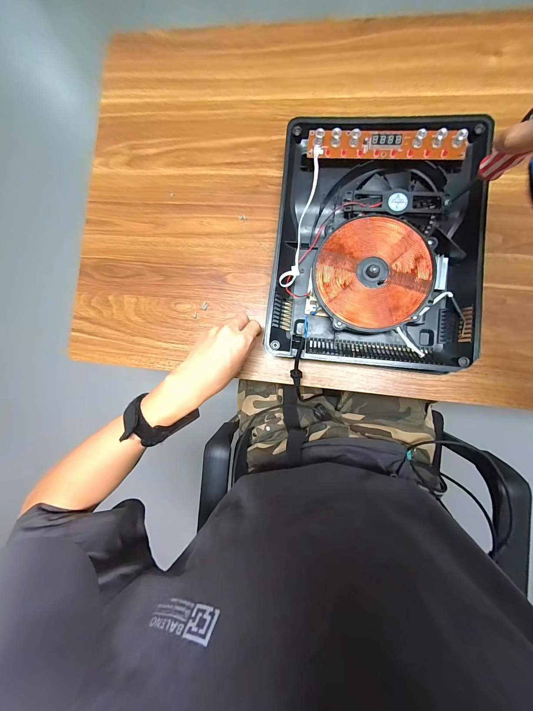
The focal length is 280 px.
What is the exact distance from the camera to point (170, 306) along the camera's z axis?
0.468 meters

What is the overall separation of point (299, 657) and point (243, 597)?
5.2cm

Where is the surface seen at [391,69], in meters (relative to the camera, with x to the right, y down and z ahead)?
(0.206, -0.469, 0.459)

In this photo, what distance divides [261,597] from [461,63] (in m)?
0.760

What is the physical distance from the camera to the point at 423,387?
0.412 m

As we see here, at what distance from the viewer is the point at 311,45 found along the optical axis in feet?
1.535

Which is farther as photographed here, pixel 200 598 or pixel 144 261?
pixel 144 261

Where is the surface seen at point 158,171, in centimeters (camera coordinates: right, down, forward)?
(-18.7, -31.8, 48.3)

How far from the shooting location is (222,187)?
46.7 centimetres

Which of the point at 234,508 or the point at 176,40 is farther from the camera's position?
the point at 176,40

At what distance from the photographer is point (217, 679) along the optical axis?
176mm

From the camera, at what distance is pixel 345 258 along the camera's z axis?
38.5cm

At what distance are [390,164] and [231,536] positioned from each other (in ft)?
1.732

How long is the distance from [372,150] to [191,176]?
290 millimetres

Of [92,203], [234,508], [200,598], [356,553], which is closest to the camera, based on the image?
[200,598]

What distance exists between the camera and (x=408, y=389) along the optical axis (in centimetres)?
41.4

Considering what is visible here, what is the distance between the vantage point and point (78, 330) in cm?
48.5

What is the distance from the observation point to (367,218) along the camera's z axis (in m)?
0.389

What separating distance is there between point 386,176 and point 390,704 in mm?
543

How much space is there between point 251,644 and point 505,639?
0.595 feet

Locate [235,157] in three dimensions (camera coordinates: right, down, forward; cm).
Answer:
(-5.2, -33.3, 47.0)

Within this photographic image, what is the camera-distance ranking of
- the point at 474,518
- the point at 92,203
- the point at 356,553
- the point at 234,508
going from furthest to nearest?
the point at 92,203 > the point at 474,518 > the point at 234,508 > the point at 356,553

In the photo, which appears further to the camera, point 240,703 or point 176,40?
point 176,40
